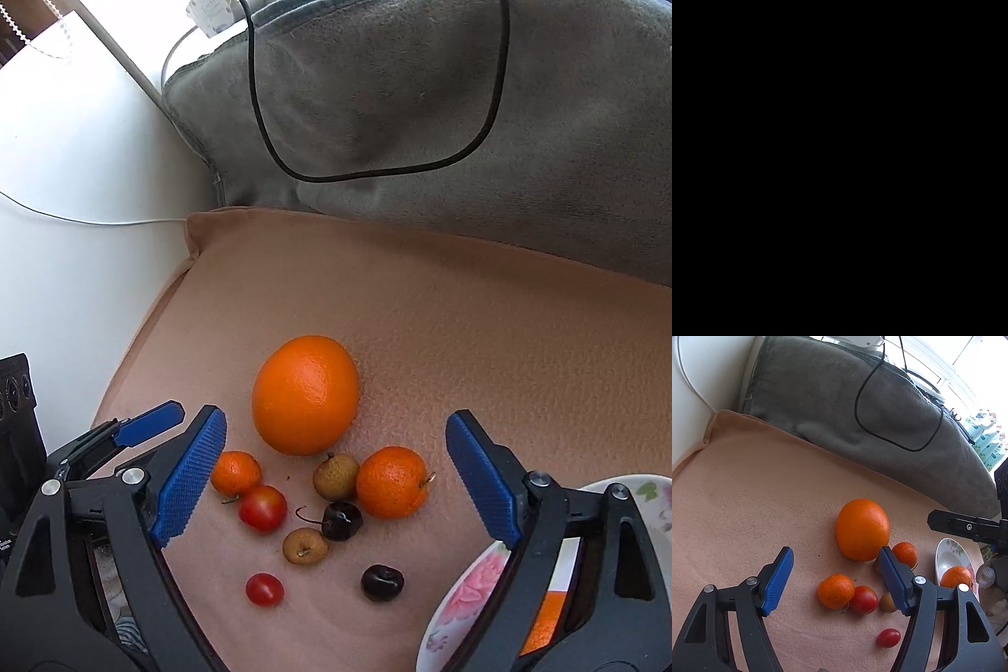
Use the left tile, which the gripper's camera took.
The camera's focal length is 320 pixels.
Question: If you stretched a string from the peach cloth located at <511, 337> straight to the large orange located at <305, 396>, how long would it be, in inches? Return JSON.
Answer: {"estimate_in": 5.1}

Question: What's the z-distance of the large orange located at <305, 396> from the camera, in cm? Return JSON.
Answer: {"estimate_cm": 16.8}

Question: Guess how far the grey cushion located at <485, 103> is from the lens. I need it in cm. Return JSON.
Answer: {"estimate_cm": 11.2}

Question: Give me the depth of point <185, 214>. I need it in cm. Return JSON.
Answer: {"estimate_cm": 34.5}

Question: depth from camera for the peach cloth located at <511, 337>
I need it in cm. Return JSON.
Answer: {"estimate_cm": 17.8}

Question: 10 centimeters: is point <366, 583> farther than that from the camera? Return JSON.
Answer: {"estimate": true}

